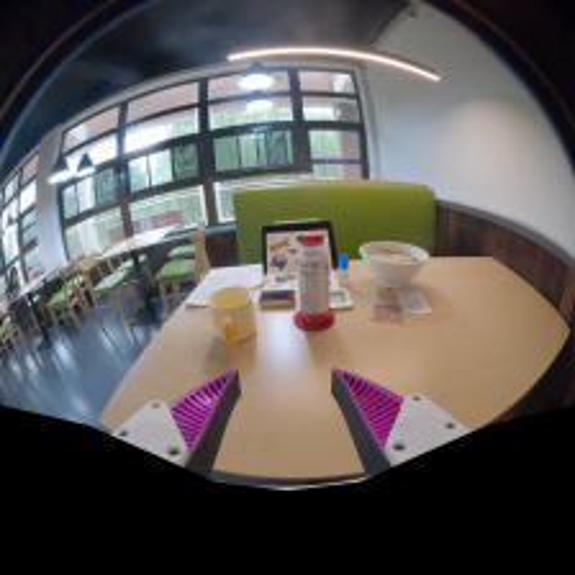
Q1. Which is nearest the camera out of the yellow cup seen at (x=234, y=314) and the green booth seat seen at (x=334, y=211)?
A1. The yellow cup is closer to the camera.

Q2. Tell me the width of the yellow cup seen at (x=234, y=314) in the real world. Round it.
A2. It's about 0.07 m across.

